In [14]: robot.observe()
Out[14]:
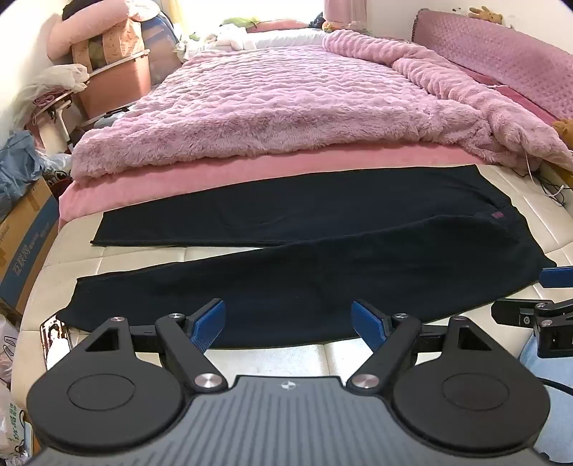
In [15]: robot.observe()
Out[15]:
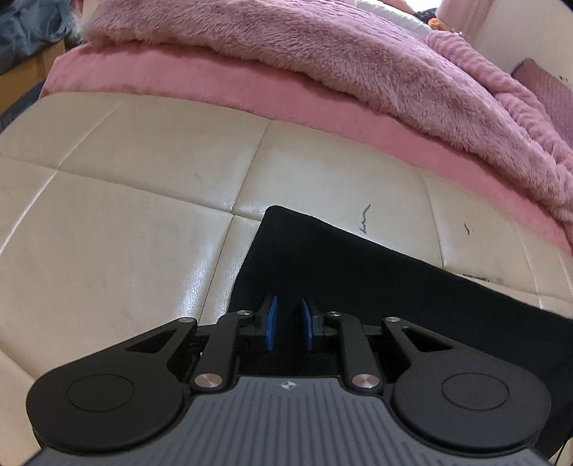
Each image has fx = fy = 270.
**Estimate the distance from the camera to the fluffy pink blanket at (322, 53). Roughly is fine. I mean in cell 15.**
Approximately 28 centimeters.

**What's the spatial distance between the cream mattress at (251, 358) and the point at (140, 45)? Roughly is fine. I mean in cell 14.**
207 centimeters

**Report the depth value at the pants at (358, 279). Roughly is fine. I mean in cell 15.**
That's 18 centimeters.

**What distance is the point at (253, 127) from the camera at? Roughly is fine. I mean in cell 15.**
Maybe 27 centimeters.

